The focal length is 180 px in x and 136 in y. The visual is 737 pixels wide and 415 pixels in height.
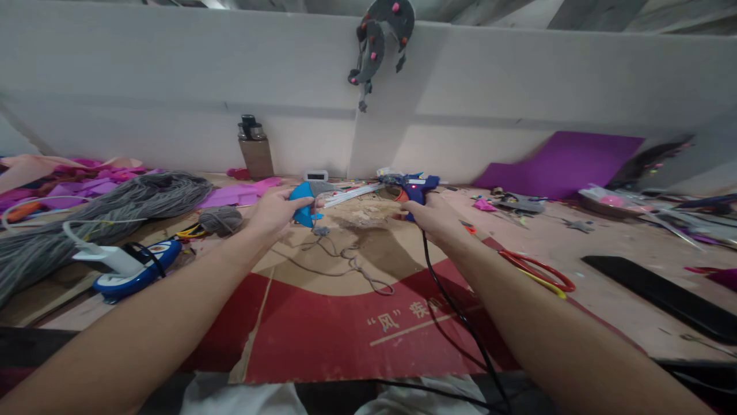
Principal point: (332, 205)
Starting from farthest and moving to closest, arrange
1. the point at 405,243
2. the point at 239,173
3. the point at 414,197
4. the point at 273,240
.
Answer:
the point at 239,173 > the point at 405,243 > the point at 414,197 > the point at 273,240

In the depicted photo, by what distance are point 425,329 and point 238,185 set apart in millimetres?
559

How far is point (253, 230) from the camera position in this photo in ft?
0.80

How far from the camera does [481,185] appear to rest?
67.9cm

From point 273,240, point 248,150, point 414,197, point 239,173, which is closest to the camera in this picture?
point 273,240

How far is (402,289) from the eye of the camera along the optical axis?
266 mm

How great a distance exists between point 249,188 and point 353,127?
1.224 feet

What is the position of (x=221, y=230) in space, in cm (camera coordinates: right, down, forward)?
(-21.0, 6.2, 34.5)

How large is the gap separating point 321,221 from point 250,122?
408 millimetres

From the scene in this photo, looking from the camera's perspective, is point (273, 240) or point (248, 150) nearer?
point (273, 240)

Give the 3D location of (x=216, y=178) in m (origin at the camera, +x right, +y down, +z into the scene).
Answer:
(-0.401, -0.126, 0.630)

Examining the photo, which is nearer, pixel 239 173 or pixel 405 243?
pixel 405 243

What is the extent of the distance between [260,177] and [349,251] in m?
0.48

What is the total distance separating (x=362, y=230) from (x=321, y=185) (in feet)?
0.52

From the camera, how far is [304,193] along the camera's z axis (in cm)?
32.8

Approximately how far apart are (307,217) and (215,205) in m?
0.30

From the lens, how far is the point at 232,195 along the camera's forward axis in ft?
1.64

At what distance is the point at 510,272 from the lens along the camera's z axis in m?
0.21

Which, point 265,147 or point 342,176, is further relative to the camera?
point 342,176

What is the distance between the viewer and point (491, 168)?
25.63 inches

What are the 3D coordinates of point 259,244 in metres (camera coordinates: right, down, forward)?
(-0.098, 0.069, 0.244)

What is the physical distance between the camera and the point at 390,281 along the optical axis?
27.8cm

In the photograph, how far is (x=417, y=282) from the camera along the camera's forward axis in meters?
0.28
